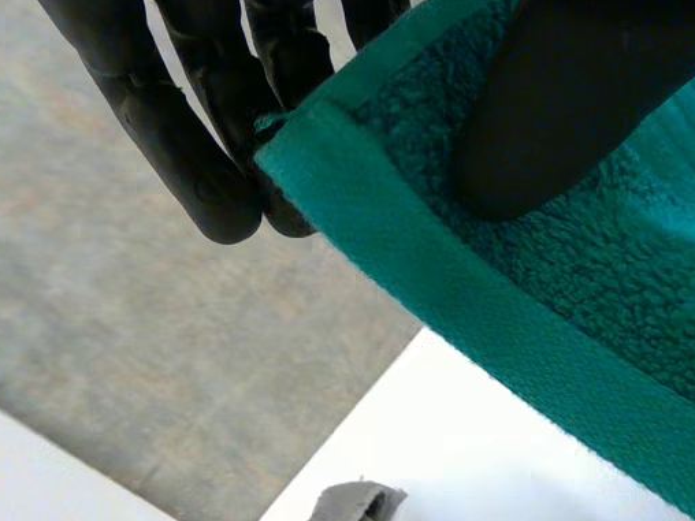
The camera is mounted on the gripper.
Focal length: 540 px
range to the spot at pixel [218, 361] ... 0.597 m
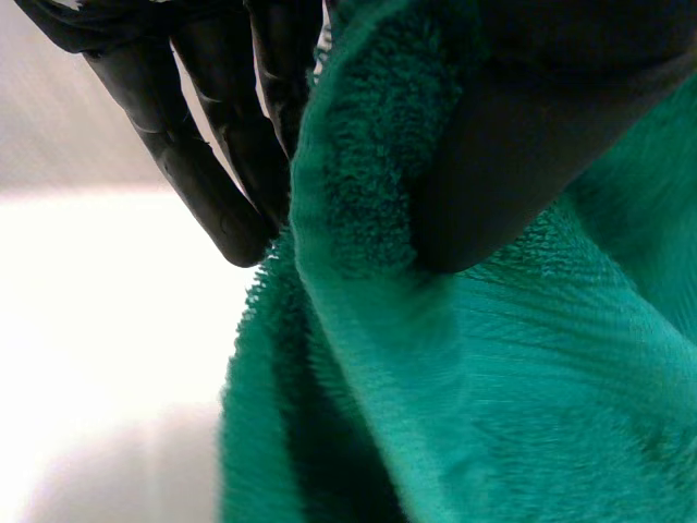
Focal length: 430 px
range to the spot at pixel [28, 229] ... 0.453 m
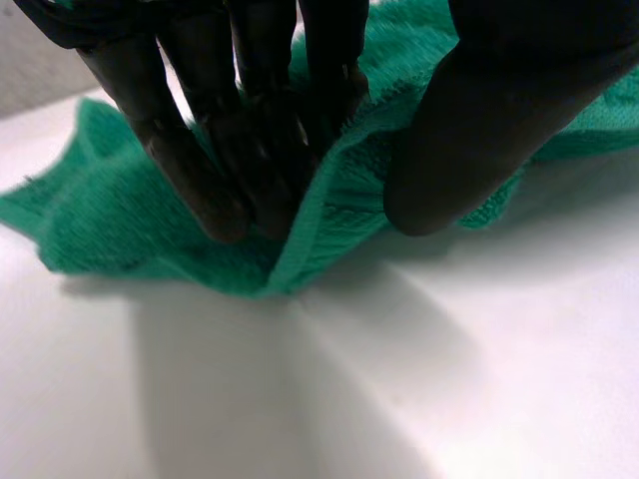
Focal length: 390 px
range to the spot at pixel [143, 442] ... 0.183 m
